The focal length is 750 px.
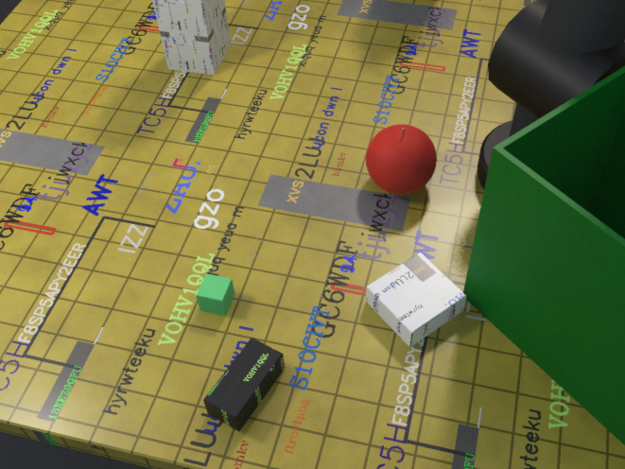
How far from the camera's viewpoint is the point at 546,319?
2.272ft

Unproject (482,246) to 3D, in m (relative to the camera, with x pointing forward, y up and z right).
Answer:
(0.720, -0.011, 0.165)

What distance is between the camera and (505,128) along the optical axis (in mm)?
916

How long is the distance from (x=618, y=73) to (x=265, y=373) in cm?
43.4

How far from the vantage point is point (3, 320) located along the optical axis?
806 millimetres

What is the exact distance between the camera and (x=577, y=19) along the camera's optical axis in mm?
711

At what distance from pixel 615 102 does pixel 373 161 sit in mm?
268

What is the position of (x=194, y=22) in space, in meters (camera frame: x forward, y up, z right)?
(0.993, 0.279, -0.155)

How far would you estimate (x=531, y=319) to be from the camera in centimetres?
71.2

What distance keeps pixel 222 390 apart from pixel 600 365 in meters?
0.346

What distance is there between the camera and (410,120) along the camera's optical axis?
983 mm

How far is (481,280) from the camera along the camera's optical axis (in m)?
0.753

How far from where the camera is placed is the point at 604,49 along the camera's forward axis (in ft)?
2.375

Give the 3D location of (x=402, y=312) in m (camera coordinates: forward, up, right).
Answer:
(0.757, -0.079, 0.091)

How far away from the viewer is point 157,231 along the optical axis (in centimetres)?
87.7

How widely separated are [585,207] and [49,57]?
30.24 inches
